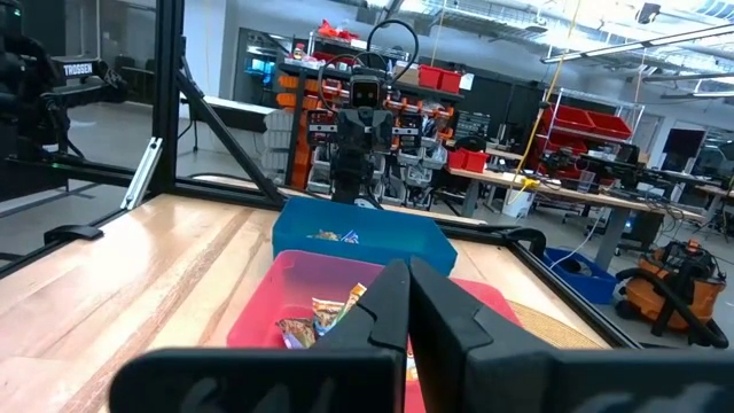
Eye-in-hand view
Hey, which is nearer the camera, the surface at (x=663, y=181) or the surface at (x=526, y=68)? the surface at (x=663, y=181)
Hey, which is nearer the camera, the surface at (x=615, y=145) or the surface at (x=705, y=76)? the surface at (x=615, y=145)
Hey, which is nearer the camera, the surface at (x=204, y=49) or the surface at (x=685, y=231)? the surface at (x=685, y=231)
